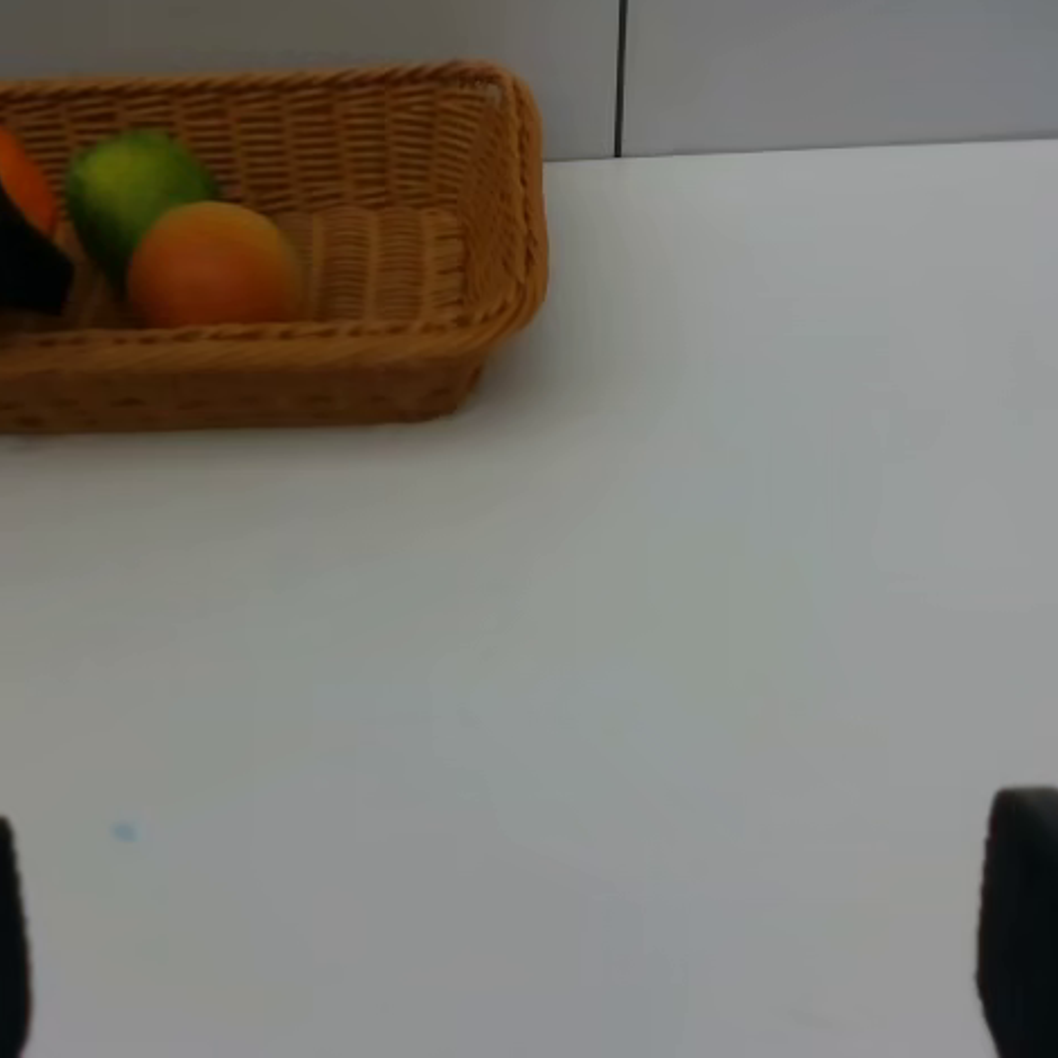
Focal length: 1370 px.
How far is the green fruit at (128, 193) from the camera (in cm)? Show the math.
Actual size ~ 5.7 cm
Edges: (81, 237), (181, 146)
Size in pixels = sqrt((181 - 81)**2 + (237 - 146)**2) = 135 px
Distance = focal length * actual size / size in pixels = 1370 * 5.7 / 135 = 57.8 cm
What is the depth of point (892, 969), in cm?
39.0
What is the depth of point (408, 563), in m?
0.500
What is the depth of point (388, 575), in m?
0.497
